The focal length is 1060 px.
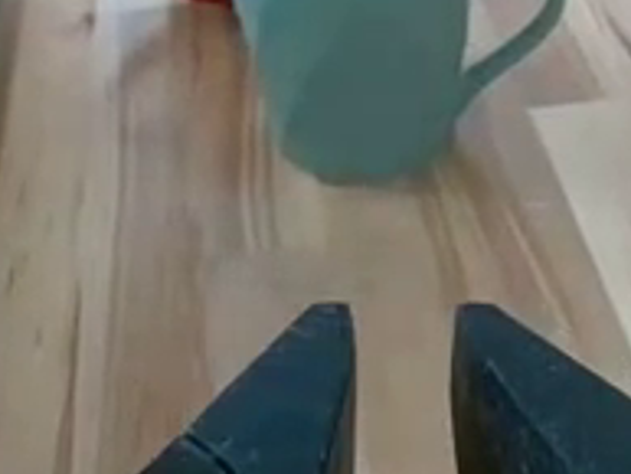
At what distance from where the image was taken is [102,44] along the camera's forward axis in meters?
0.477

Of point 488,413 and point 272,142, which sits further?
point 272,142

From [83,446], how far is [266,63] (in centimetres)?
14.2

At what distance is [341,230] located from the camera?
381 millimetres

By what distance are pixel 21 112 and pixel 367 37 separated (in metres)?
0.176

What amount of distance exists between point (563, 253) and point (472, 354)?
11.03 inches

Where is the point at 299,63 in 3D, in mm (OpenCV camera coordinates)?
(-6, -59, 356)

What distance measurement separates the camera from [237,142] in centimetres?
42.1

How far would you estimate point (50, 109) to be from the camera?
1.464 feet

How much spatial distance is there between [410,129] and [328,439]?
311 millimetres

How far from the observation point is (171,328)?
35.6 centimetres

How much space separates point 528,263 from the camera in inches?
14.25

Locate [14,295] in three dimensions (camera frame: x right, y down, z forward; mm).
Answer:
(-105, 20, 372)

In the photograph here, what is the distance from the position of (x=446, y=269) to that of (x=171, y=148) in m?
0.126

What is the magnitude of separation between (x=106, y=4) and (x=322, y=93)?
0.600 feet

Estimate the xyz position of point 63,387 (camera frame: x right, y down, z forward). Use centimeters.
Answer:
(-8.0, 4.8, 34.2)

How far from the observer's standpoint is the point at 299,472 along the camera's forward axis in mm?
70

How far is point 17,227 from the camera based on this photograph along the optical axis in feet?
1.300

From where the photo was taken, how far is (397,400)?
32.8cm
